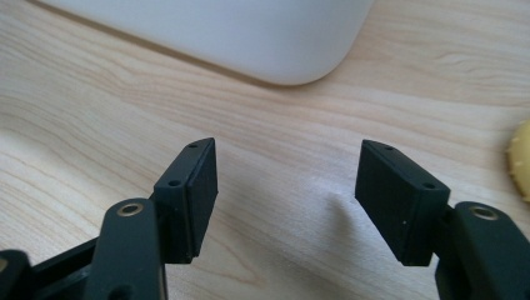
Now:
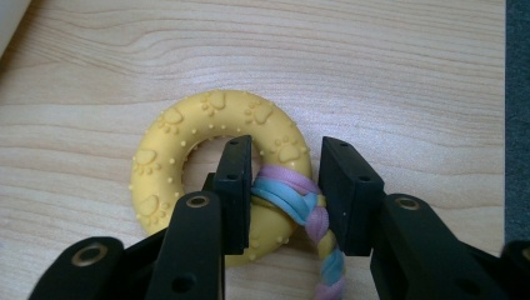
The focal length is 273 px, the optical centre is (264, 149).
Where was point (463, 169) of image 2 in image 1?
out of view
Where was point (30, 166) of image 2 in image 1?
[371, 134]
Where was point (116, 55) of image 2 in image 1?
[428, 63]
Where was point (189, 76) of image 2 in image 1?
[501, 90]
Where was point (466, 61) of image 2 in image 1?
out of view
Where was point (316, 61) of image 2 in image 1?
out of view
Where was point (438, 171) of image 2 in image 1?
out of view
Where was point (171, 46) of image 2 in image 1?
[476, 65]
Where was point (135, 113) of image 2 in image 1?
[460, 109]
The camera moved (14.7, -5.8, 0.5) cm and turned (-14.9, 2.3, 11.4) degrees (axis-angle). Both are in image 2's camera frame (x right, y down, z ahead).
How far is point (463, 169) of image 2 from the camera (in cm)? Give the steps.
Match in image 1: out of view, so can't triangulate
Depth: about 11.7 cm
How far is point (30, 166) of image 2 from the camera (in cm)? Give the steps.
Match in image 1: (371, 134)
Lens distortion: small
With the camera's turn undone = (371, 134) rotated by (14.9, -2.3, -11.4) degrees = (352, 40)
Shift in x = 352 - 30 = 322 px
Pixels from centre = 352 - 264 = 88 px
Depth = (focal length * move right - pixels from centre * move ahead) / shift = (273 * 14.7 - 88 * 0.5) / 322 = (4013.1 - 44) / 322 = 3969.1 / 322 = 12.3 cm
